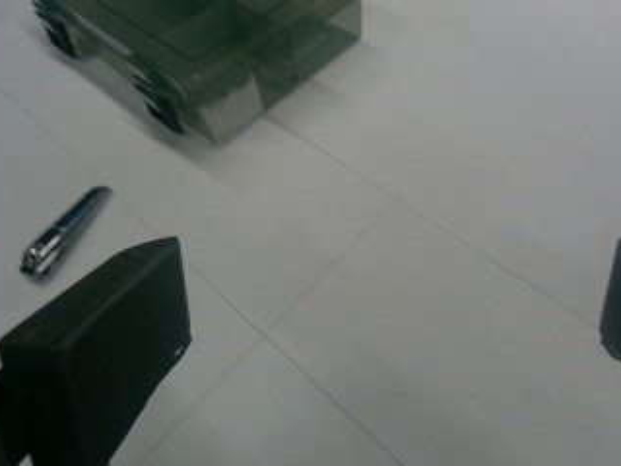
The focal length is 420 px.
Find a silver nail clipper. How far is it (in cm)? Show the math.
Location: (49, 247)
Edges: (25, 275), (101, 187)
Size in pixels = sqrt((101 - 25)^2 + (275 - 187)^2) = 116 px
Actual size: about 5.6 cm
Distance = focal length * actual size / size in pixels = 420 * 5.6 / 116 = 20.3 cm
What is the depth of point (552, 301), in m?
0.185
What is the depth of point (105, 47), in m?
0.244
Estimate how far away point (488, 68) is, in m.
0.263
